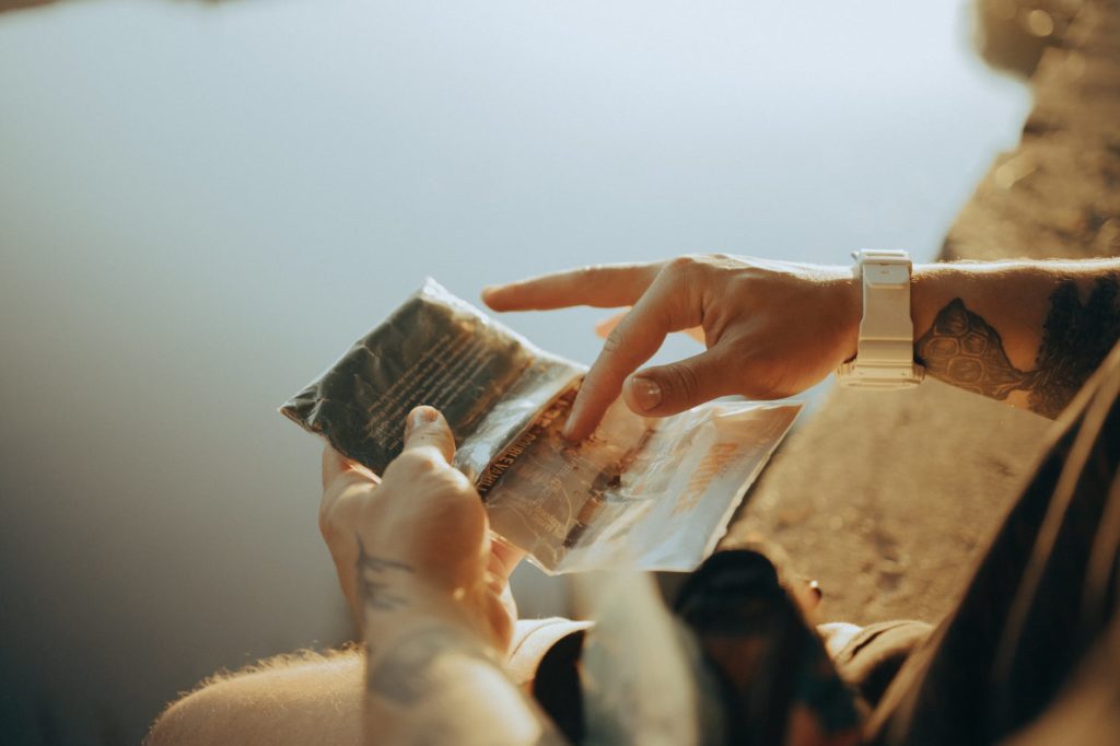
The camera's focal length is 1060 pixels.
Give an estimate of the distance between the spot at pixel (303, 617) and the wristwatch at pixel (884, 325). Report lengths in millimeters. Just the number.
417
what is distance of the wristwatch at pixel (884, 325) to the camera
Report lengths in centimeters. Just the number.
52.4
